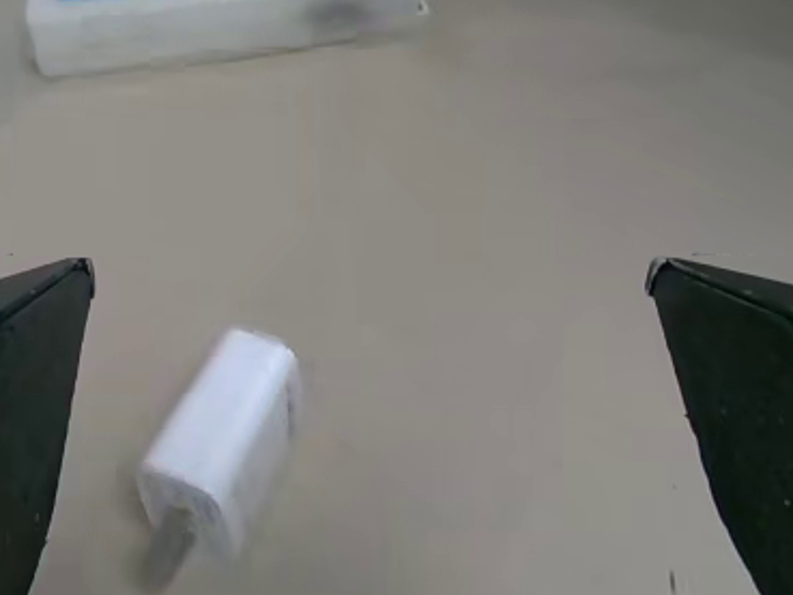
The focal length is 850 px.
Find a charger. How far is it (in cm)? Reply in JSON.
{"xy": [220, 443], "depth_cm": 19.5}
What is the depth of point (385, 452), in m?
0.232
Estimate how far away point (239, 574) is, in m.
0.210
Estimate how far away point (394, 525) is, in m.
0.217
